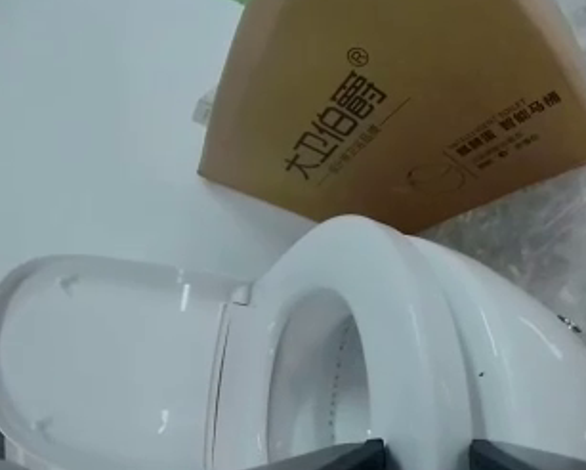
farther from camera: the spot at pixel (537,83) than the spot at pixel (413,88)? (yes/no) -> no
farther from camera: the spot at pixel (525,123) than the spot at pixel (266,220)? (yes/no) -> no
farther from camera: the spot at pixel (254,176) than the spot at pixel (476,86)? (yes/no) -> yes
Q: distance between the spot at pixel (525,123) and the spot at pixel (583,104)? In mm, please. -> around 106 millimeters
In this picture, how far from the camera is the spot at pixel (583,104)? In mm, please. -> around 310 millimeters
